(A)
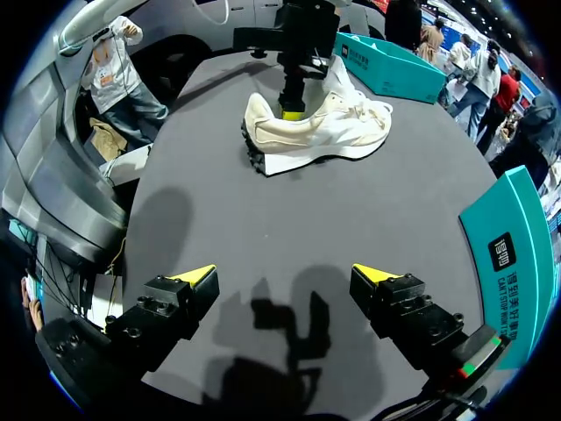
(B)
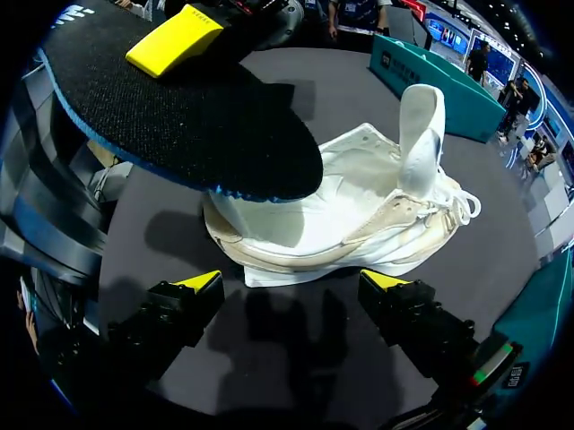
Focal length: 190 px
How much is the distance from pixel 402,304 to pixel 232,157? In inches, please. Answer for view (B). 3.5
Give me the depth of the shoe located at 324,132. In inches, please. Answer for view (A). 9.5
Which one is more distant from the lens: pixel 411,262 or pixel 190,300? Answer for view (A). pixel 411,262
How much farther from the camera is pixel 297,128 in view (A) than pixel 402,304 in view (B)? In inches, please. 6.7
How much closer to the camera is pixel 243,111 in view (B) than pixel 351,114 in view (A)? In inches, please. 6.4
